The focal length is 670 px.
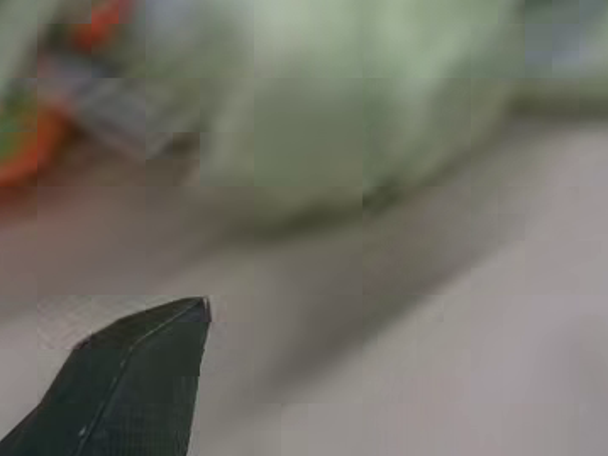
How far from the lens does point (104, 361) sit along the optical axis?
2.96 inches

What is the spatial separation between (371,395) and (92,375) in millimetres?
68

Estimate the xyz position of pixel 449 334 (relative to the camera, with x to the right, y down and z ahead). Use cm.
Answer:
(3.0, 2.2, 13.5)

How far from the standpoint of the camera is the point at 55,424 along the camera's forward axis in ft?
0.217

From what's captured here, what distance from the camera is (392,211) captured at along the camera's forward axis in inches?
6.29

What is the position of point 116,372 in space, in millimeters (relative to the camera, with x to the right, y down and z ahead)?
(-20, 15, 72)

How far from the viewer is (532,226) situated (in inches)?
5.94

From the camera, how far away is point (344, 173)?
0.134m

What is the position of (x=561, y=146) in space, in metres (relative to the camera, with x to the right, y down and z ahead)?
(0.065, -0.021, 0.166)

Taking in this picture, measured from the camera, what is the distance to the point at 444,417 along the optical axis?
0.121 m

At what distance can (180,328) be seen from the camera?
0.090 m

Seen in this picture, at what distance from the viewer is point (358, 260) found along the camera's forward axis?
6.04 inches

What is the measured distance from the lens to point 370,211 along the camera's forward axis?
0.160 m

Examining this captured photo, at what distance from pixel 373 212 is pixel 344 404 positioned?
2.00 inches
